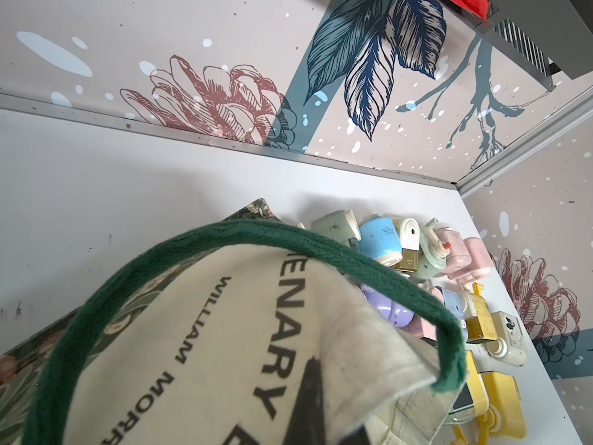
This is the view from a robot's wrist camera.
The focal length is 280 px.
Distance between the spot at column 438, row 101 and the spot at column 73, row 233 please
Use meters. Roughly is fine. 0.61
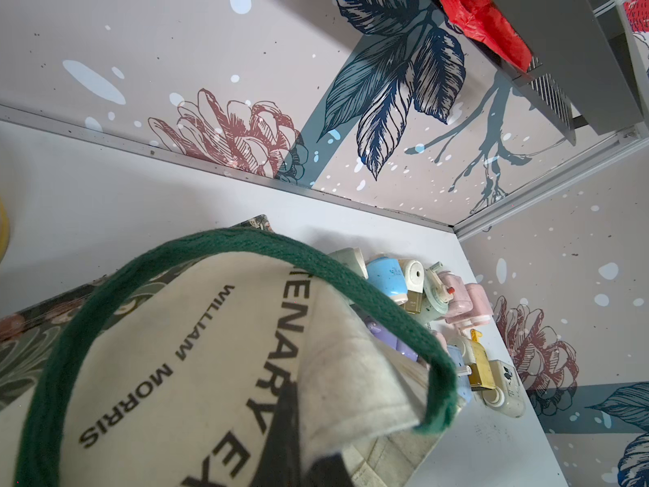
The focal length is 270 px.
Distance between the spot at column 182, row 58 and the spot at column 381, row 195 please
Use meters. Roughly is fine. 0.48
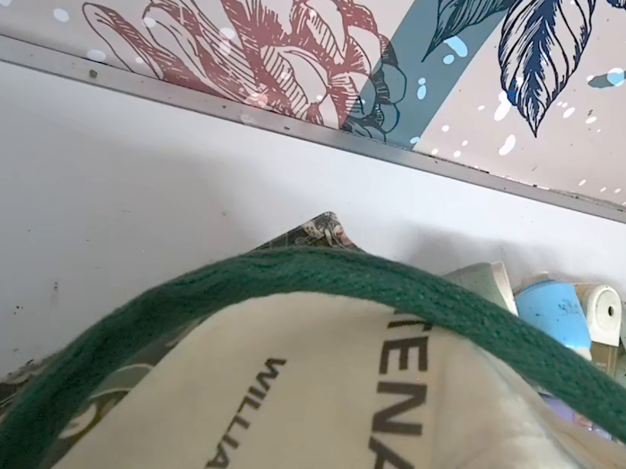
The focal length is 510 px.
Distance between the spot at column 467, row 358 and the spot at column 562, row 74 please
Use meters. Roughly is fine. 0.48
